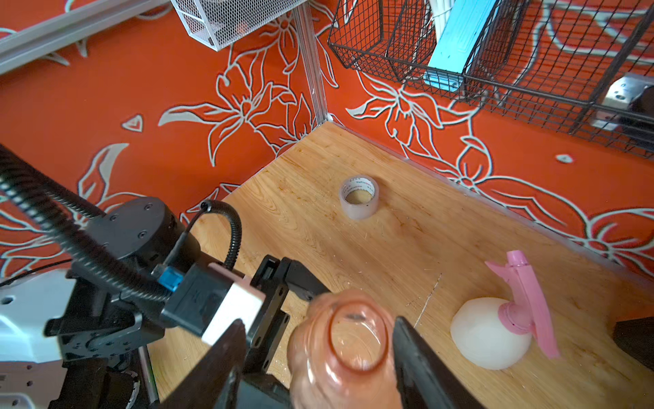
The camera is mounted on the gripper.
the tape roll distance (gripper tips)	439mm
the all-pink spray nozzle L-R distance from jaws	Right: 214mm
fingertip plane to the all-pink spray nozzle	102mm
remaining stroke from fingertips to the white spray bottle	124mm
